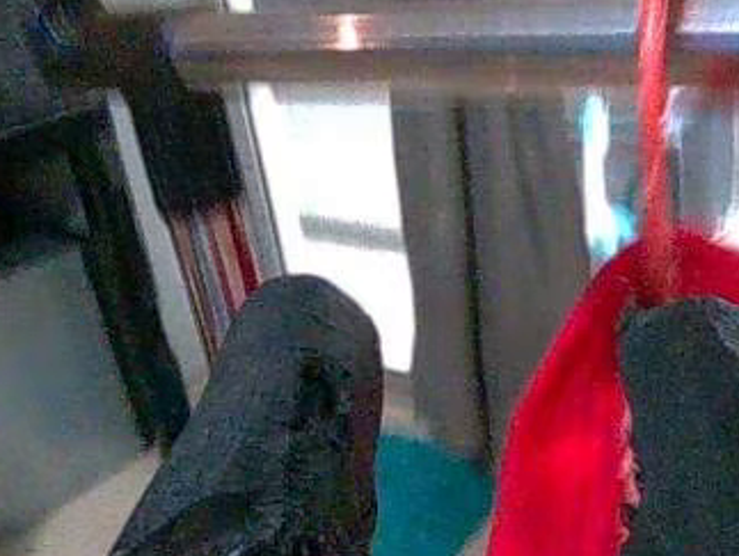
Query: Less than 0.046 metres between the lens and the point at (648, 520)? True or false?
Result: False
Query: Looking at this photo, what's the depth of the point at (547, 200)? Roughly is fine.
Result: Approx. 1.05 metres
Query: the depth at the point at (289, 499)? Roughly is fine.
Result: Approx. 0.07 metres
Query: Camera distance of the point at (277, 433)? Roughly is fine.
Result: Approx. 0.07 metres
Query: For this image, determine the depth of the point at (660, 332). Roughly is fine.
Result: Approx. 0.09 metres
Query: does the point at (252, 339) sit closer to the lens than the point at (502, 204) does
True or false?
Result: True
